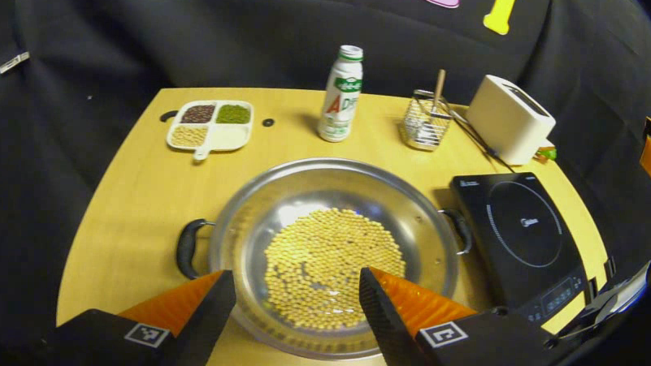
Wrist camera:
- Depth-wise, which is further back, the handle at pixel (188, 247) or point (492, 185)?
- Point (492, 185)
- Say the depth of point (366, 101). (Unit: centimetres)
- About 66 centimetres
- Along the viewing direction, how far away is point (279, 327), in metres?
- About 0.24 metres
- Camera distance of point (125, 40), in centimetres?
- About 40 centimetres
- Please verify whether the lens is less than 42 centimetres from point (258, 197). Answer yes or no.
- Yes
